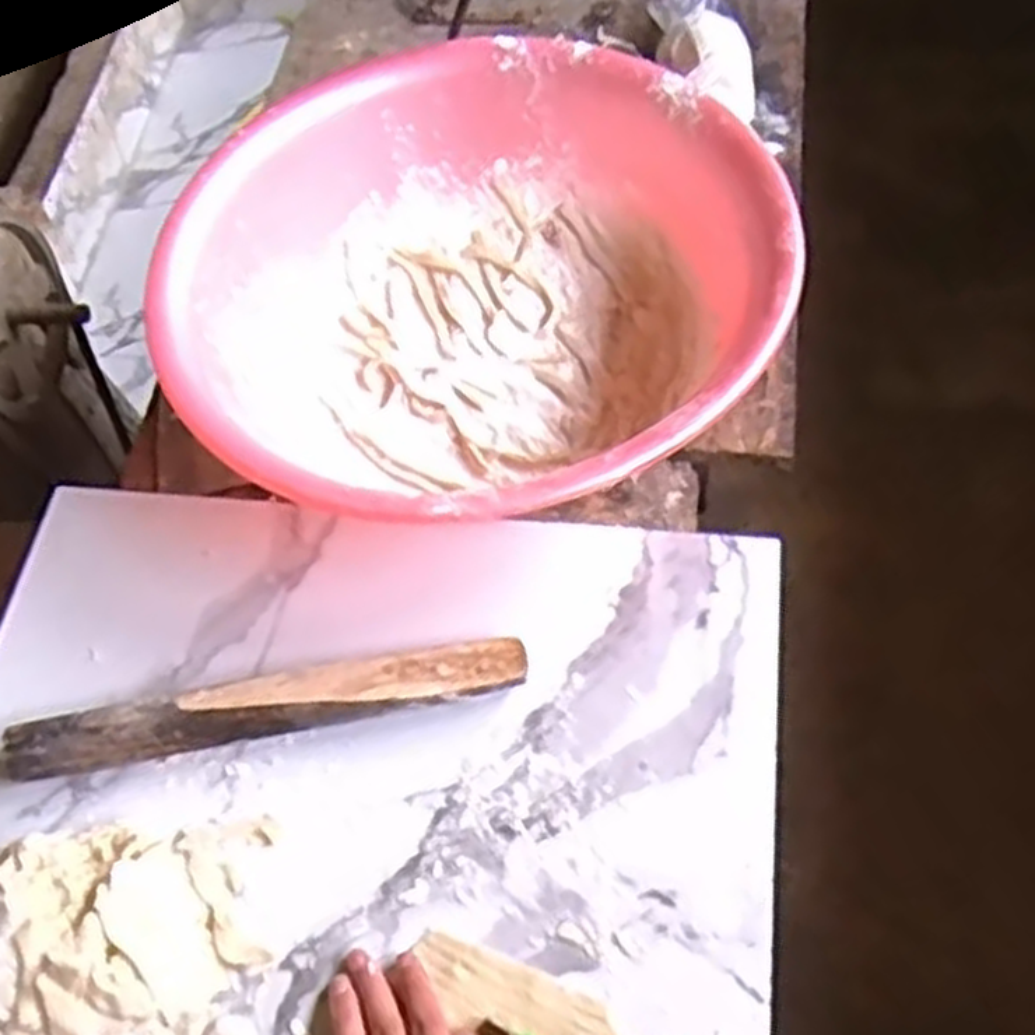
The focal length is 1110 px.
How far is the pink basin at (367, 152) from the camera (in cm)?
75.4
